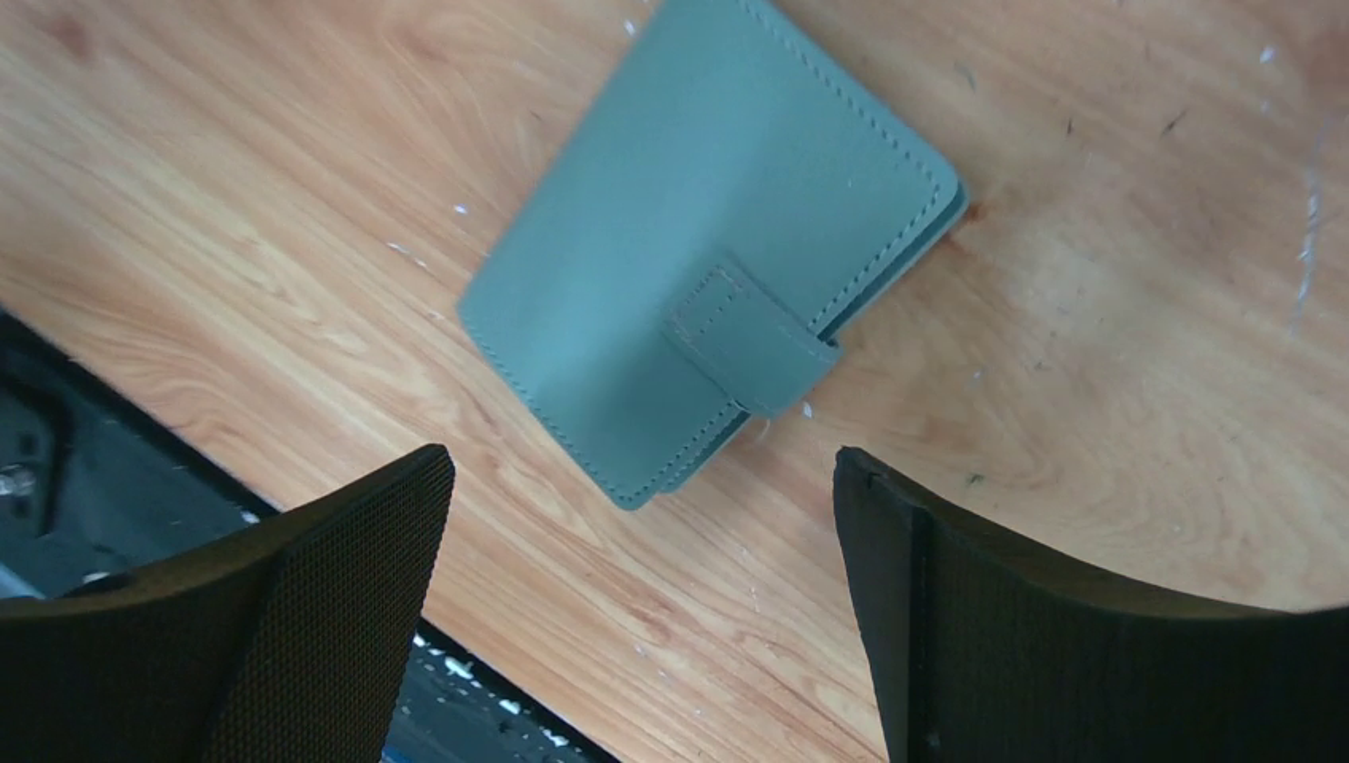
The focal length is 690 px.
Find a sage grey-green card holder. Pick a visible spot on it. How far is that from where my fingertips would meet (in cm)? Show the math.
Where the fingertips would meet: at (640, 467), depth ≈ 14.9 cm
Sage grey-green card holder: at (742, 202), depth ≈ 13.9 cm
Ahead = object depth − fingertip depth = 13.9 − 14.9 = -1.0 cm
Right of the fingertips ≈ 2.1 cm
Down from the fingertips ≈ -5.5 cm
Total distance = √(ahead² + right² + down²) = √((-1.0)² + 2.1² + (-5.5)²) = 6.0 cm
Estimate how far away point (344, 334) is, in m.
0.214
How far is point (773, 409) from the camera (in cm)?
14.9
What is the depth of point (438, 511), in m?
0.143
